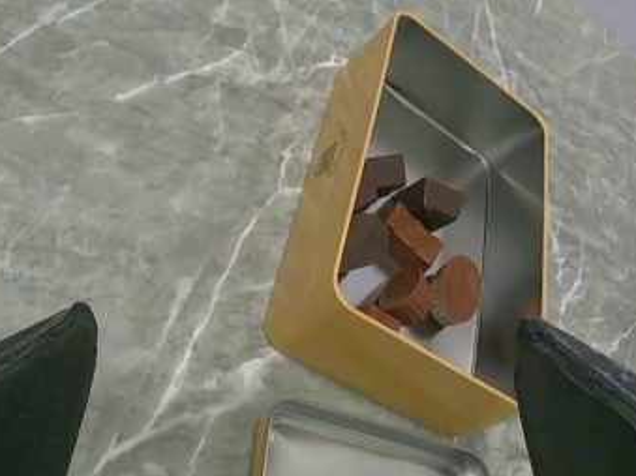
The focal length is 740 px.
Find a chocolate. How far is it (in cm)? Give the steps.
Pixel: (415, 248)
Edges: (382, 219), (430, 264)
Span in the image = √((430 - 382)² + (264 - 219)²) = 66 px
Physical span ≈ 3.2 cm
Distance = focal length × physical span / span in the image = 740 × 3.2 / 66 = 35.9 cm
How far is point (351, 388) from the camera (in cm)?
32.1
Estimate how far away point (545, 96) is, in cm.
54.9
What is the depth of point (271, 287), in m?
0.321
